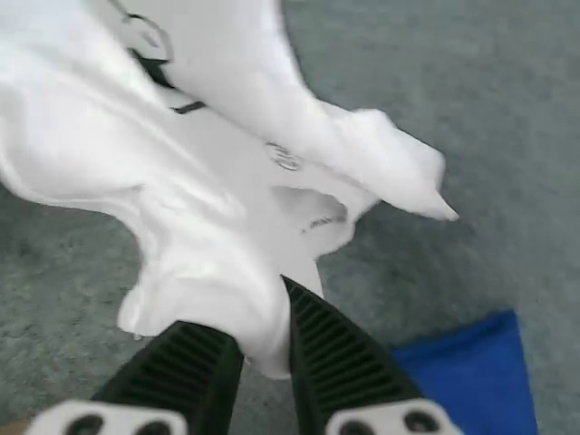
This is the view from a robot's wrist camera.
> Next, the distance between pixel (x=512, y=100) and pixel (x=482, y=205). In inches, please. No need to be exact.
3 in
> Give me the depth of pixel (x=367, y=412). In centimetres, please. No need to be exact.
8 cm
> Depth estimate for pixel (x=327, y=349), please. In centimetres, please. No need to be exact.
10 cm
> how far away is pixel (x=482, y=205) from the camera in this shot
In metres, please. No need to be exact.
0.33 m
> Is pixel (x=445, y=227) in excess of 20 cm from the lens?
Yes
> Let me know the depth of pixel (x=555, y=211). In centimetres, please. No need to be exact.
34 cm
